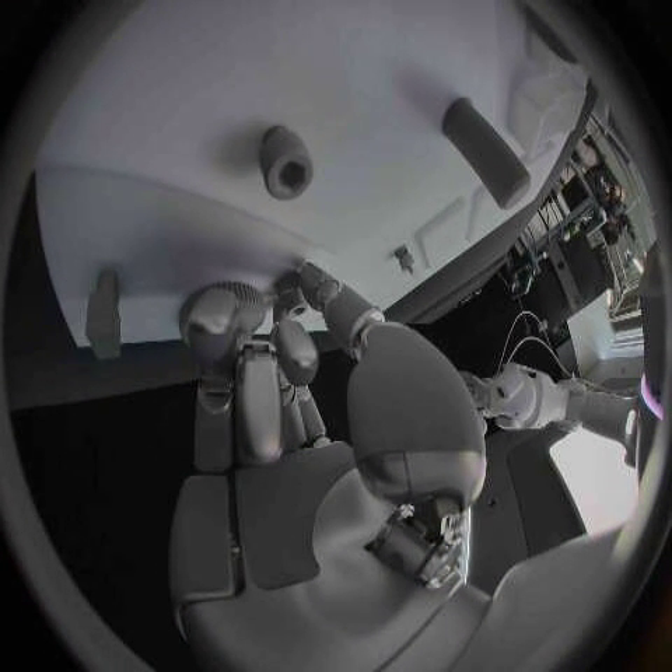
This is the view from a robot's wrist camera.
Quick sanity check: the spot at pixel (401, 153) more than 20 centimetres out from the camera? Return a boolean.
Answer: False
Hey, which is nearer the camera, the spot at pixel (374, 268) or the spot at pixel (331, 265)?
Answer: spot at pixel (331, 265)
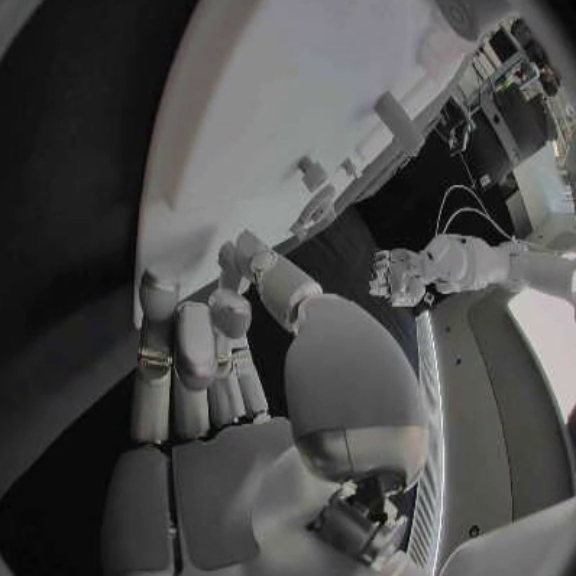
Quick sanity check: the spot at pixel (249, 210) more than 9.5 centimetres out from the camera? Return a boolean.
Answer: True
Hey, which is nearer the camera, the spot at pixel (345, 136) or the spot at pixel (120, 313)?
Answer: spot at pixel (120, 313)
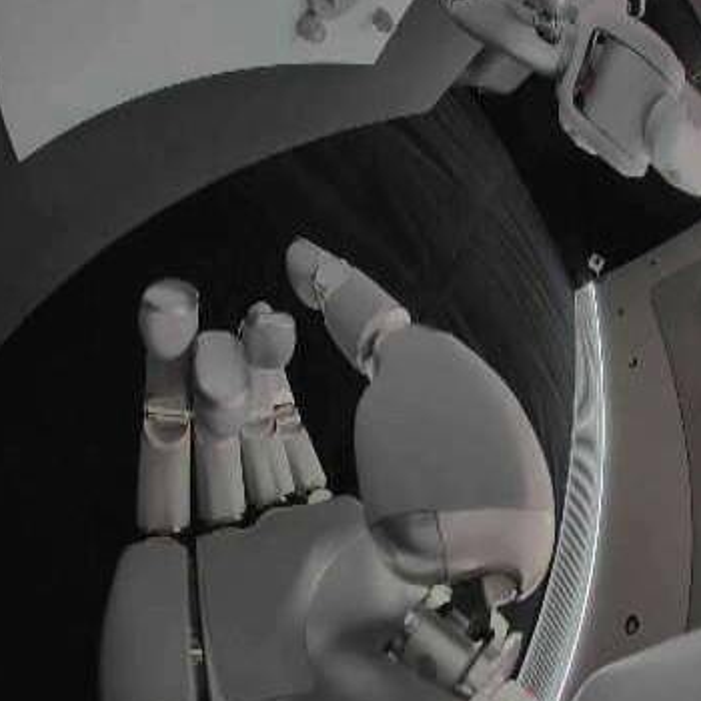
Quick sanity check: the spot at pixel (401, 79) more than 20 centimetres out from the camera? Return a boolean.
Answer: True
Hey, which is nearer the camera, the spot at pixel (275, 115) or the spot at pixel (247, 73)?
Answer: spot at pixel (247, 73)
